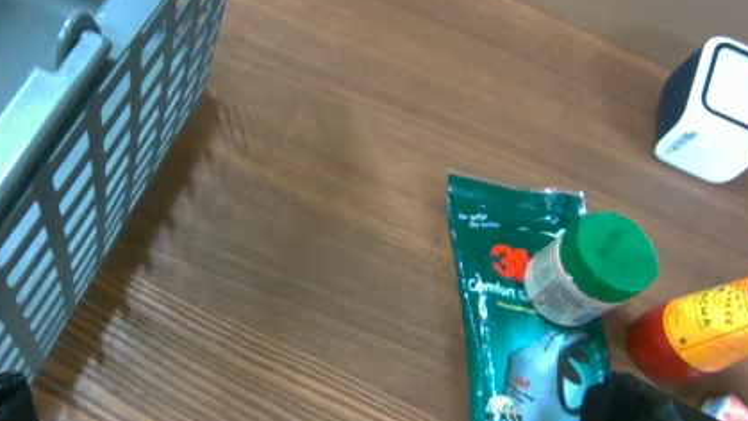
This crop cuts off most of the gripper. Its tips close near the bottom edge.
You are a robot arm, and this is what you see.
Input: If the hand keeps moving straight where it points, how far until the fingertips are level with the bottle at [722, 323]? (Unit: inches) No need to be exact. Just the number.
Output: 10
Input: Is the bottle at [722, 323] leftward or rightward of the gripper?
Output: right
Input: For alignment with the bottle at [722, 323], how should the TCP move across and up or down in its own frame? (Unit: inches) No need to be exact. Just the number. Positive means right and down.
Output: [11, 7]
